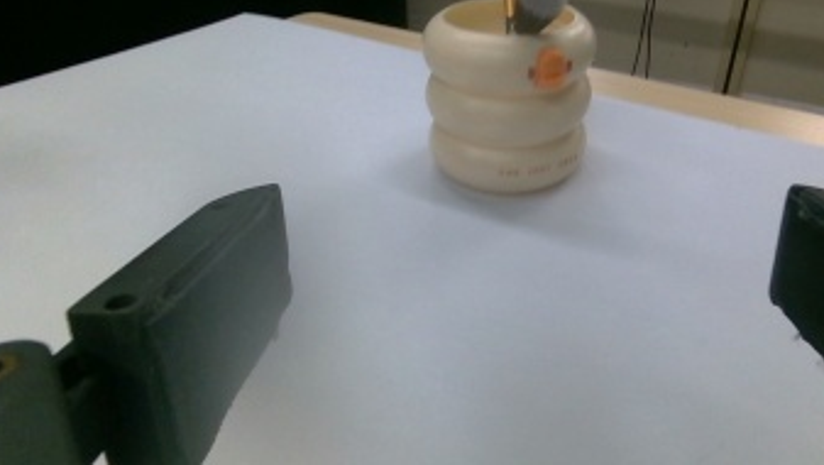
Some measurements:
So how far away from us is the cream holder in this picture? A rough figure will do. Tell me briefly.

Somewhere near 0.28 m.

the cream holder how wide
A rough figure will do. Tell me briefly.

About 0.10 m across.

